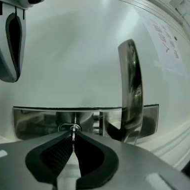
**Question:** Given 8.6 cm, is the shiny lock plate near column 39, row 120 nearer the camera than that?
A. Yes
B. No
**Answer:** B.

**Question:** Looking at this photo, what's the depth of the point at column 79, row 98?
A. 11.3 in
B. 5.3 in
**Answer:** B.

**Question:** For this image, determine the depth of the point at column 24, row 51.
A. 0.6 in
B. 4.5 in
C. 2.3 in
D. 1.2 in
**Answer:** B.

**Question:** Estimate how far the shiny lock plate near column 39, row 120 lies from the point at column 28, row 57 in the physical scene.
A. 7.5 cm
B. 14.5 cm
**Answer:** B.

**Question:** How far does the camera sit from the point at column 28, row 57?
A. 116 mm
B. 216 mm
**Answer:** A.

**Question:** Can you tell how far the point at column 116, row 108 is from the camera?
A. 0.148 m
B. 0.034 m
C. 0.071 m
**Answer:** A.

